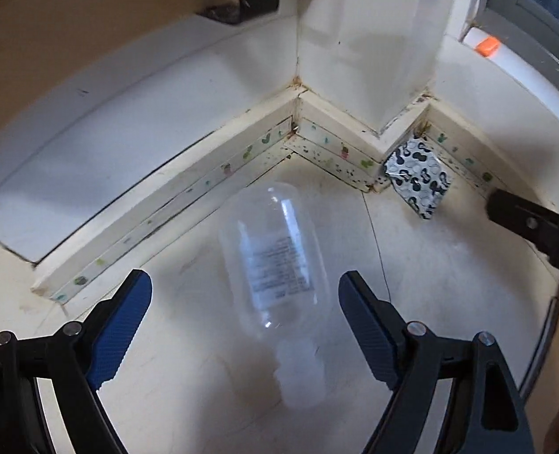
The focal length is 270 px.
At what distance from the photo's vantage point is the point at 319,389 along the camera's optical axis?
0.153 meters

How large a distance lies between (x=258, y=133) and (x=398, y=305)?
6.67 inches

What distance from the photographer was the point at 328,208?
0.686ft

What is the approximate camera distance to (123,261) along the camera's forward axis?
182 millimetres

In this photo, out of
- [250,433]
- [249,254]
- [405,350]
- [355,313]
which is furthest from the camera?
[249,254]

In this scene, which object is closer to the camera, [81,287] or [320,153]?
[81,287]

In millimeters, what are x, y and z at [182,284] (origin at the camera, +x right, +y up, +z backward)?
(-67, -41, -181)

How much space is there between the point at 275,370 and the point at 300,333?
0.029 m

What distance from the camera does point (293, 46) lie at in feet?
0.589

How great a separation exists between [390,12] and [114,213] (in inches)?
8.79

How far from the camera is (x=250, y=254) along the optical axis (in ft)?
0.623

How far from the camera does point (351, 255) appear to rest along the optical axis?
0.194 metres

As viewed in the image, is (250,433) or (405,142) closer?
(250,433)

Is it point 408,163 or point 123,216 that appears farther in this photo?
point 408,163

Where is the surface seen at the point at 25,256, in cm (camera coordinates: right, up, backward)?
(-17.0, -2.6, -12.5)

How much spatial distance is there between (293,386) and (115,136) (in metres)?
0.188

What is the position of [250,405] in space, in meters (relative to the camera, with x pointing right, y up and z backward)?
(-0.015, -0.114, -0.147)

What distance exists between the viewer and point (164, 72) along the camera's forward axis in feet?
0.406

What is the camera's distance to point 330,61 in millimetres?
176

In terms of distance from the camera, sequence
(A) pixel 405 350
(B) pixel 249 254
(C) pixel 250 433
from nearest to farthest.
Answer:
(A) pixel 405 350, (C) pixel 250 433, (B) pixel 249 254

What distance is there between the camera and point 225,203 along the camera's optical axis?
0.208m

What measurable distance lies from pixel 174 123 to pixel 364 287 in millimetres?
145

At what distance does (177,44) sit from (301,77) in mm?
120
